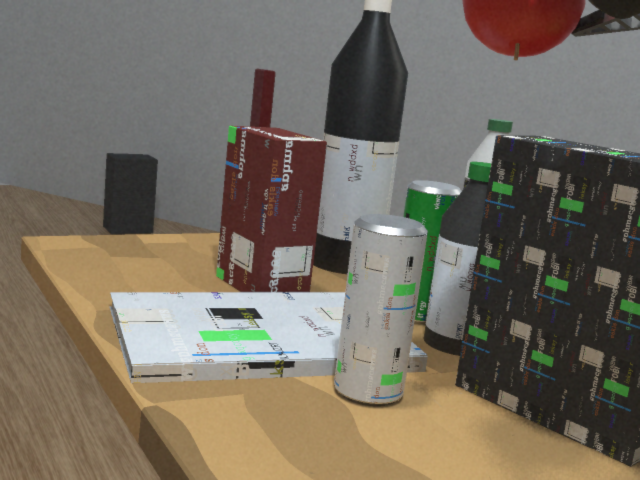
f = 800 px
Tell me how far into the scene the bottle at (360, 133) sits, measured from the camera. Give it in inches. 34.6 in
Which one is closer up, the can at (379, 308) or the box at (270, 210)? the can
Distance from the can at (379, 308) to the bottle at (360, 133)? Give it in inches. 14.2 in
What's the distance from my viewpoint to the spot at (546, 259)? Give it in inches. 22.3 in
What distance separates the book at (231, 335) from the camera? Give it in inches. 25.5 in
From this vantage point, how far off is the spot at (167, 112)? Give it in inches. 167.2 in
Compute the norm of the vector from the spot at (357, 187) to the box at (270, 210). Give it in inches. 6.5 in
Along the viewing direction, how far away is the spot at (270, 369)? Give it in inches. 23.9 in
